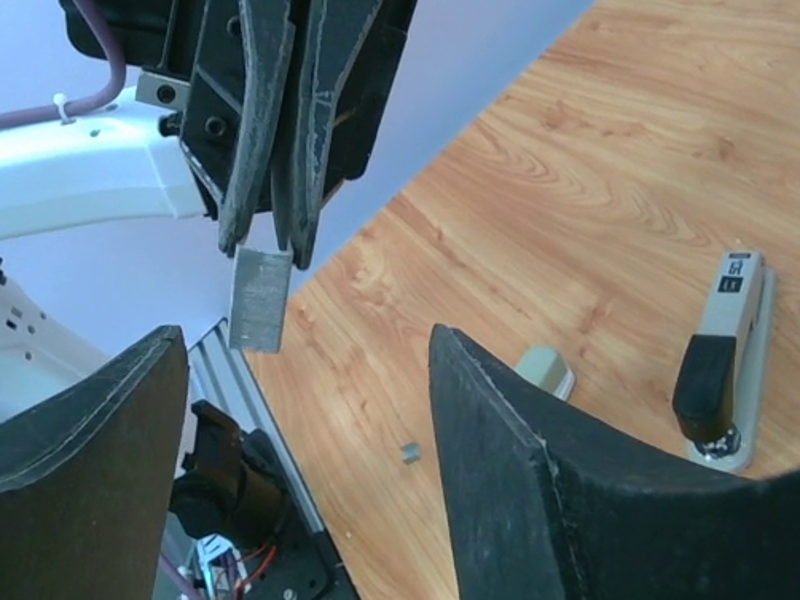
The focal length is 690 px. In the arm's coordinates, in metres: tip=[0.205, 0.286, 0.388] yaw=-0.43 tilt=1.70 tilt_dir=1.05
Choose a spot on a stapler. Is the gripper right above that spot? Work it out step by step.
Stapler: at (719, 385)
Where the gripper would land: (281, 345)
Offset right in the image ~ 0.075 m
Offset up in the image ~ 0.152 m, ignoring height (the point only appears below the landing spot because of the viewpoint)
Image right, in the arm's axes = (cos(yaw), sin(yaw)) = (cos(-0.43), sin(-0.43)) = (0.909, -0.417)
Image up, in the arm's axes = (-sin(yaw), cos(yaw)) = (0.417, 0.909)
Move = offset right * image right + offset up * image up = 0.075 * (0.909, -0.417) + 0.152 * (0.417, 0.909) = (0.132, 0.107) m
Target = tip + move = (0.205, 0.286) + (0.132, 0.107) = (0.337, 0.393) m
Distance to move = sqrt(0.132**2 + 0.107**2) = 0.170 m
Lined up (within 0.02 m)? 0.170 >= 0.02, so no
